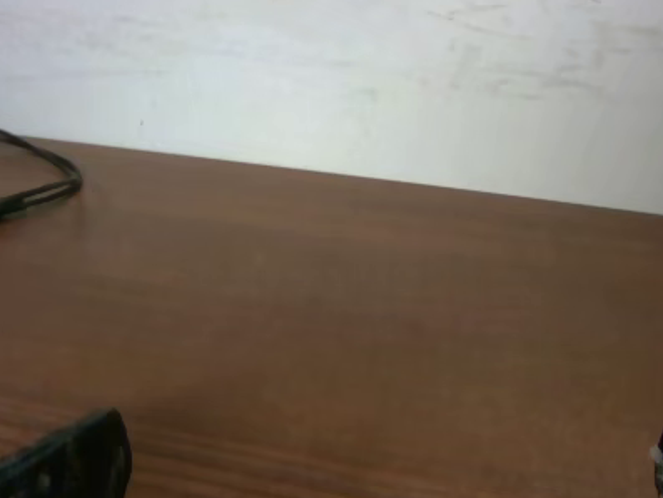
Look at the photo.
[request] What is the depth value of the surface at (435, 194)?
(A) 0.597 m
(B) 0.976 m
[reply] (A) 0.597 m
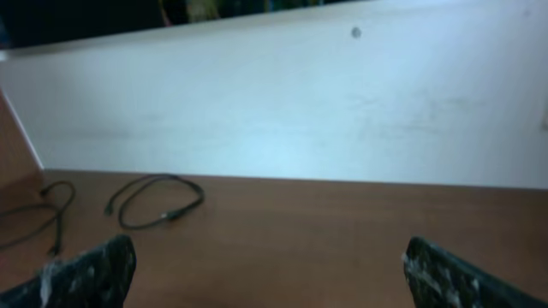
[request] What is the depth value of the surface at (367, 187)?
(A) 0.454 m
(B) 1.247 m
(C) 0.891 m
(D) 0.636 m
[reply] (D) 0.636 m
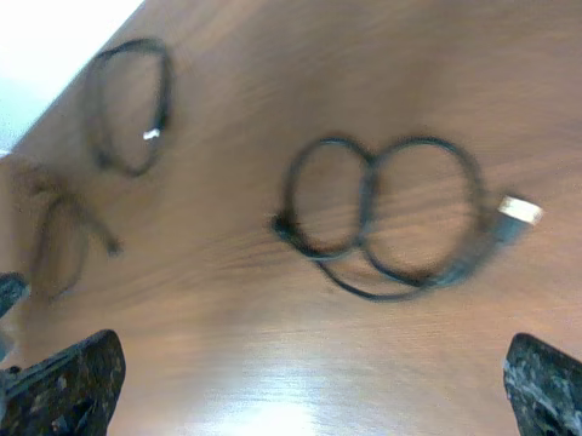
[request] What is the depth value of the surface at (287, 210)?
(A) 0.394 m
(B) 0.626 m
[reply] (A) 0.394 m
